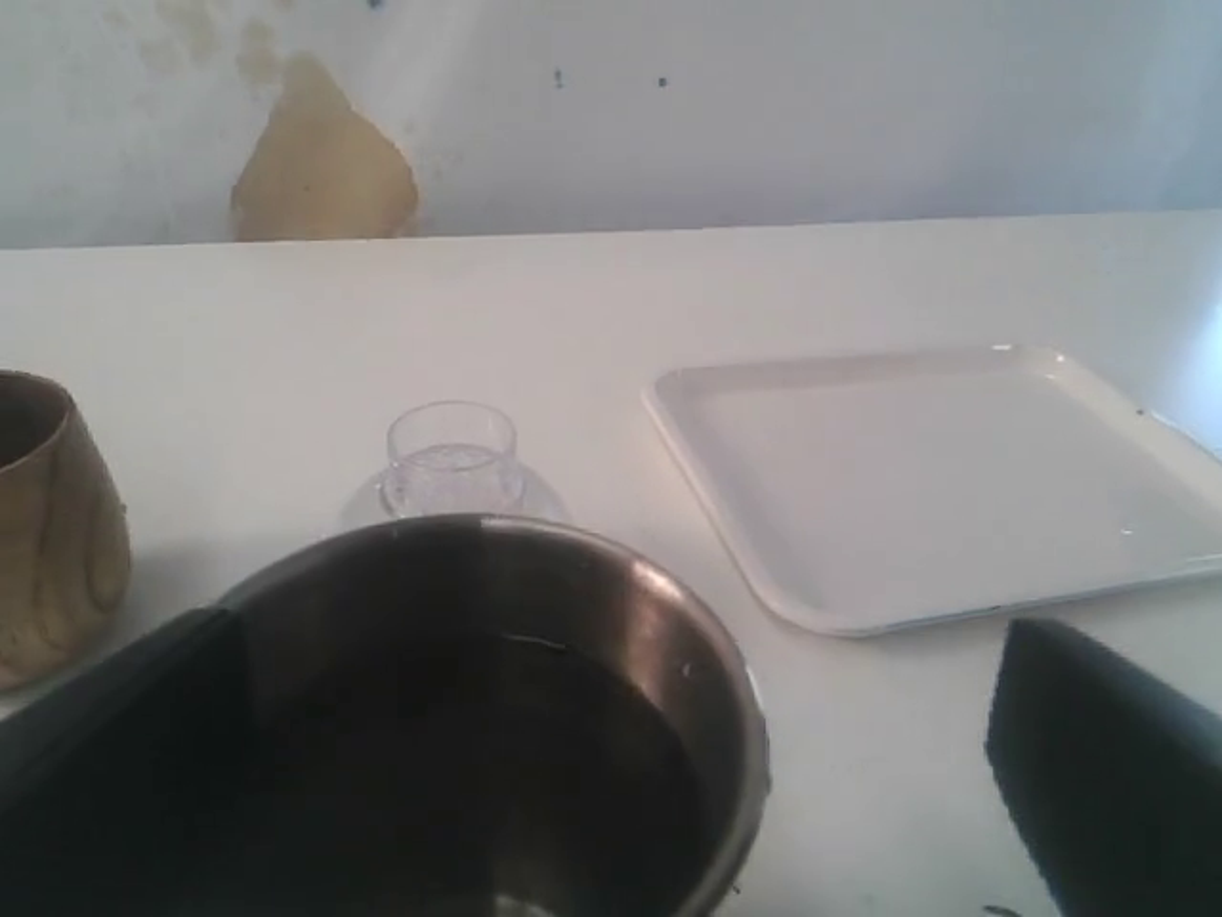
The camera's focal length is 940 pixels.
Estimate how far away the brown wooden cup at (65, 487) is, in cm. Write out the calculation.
Real span ~ 8.0 cm
Edges: (65, 390), (65, 663)
Apparent span = 663 - 390 = 273 px
Depth = focal length * real span / apparent span = 940 * 8.0 / 273 = 27.5 cm
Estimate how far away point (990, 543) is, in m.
0.37
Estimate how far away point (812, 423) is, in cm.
44.0
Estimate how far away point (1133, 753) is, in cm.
9.1
